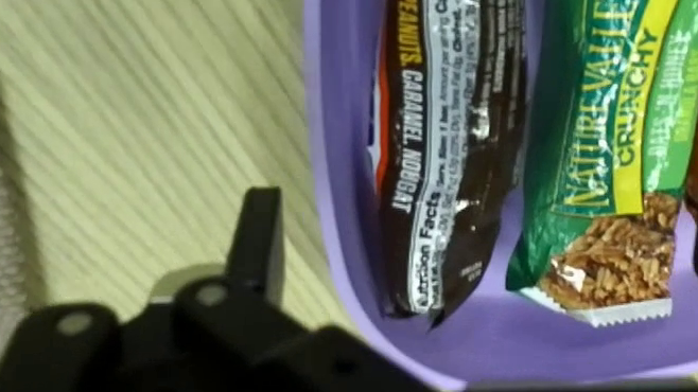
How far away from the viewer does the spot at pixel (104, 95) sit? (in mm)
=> Its depth is about 197 millimetres.
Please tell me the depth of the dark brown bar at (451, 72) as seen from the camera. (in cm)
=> Somewhere near 18.2 centimetres.
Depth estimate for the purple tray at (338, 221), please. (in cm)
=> Estimated at 19.8 centimetres.
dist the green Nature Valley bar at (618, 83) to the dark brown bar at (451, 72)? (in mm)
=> About 43 millimetres.
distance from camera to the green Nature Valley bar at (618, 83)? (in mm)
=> About 190 millimetres.
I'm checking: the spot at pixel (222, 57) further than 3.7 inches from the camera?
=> Yes.
